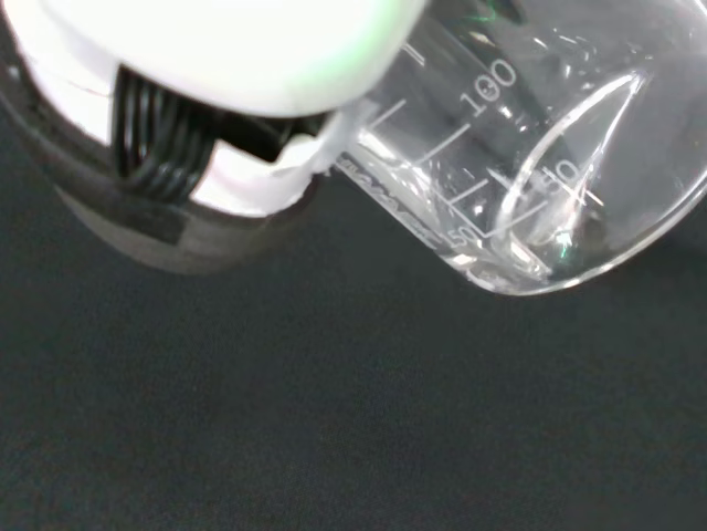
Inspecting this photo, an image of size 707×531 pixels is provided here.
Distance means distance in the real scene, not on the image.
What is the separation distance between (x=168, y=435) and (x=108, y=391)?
0.97 inches

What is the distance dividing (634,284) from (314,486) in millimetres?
140

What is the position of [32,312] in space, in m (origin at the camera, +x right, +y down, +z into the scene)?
(-0.108, 0.015, 0.227)

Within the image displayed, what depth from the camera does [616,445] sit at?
24.0 cm

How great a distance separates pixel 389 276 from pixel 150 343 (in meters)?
0.086

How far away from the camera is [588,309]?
0.827ft

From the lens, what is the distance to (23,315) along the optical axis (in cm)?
22.7

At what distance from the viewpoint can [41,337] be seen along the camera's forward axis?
8.87 inches

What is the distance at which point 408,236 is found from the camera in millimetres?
251

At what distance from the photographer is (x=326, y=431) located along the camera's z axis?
0.228 metres

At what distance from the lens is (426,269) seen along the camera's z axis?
0.814 feet

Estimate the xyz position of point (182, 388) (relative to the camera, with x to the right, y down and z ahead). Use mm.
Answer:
(-58, 41, 226)

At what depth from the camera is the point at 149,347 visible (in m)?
0.229

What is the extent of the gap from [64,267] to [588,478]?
0.194 m

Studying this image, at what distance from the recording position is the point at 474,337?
24.4 centimetres

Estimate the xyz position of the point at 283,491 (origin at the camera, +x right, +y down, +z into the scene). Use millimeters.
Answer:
(-24, 74, 221)

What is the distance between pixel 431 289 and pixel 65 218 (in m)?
0.131

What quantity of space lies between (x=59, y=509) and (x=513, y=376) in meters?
0.156
